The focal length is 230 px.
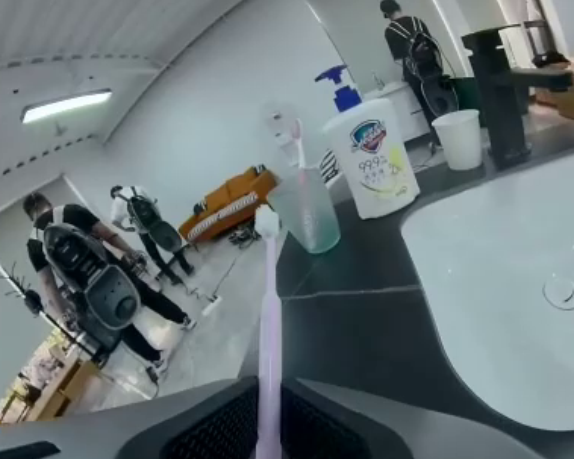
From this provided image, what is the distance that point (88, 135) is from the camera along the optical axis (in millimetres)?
3145

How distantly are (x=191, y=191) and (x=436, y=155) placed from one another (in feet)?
11.746

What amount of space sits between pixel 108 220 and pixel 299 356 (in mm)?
4408

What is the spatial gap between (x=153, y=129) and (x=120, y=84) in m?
0.881

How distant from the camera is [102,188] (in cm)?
333.1

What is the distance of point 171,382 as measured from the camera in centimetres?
132.1

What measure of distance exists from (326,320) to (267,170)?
11.132ft

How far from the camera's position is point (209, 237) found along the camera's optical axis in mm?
3617

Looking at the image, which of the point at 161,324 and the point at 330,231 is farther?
the point at 161,324

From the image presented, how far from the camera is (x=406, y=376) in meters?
0.122

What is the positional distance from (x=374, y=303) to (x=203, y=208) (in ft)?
12.975

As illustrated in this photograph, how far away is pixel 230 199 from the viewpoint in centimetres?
349.8

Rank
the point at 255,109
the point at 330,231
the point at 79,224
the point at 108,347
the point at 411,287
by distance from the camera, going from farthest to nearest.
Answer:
the point at 255,109 > the point at 108,347 > the point at 79,224 > the point at 330,231 > the point at 411,287

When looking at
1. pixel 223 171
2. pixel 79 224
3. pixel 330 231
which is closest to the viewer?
pixel 330 231

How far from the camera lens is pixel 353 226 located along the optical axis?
1.073ft

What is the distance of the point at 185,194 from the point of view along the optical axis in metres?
3.838

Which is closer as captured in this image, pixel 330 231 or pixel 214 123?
pixel 330 231

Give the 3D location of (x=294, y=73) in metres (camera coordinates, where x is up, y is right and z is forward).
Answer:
(2.042, 0.124, 2.780)

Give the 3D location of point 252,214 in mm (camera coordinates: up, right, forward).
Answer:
(220, -491, 3233)

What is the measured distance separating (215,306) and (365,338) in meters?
1.989

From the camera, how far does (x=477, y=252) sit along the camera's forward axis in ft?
0.592

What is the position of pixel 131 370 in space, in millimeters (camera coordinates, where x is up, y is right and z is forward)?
(-1335, -1521, 1664)
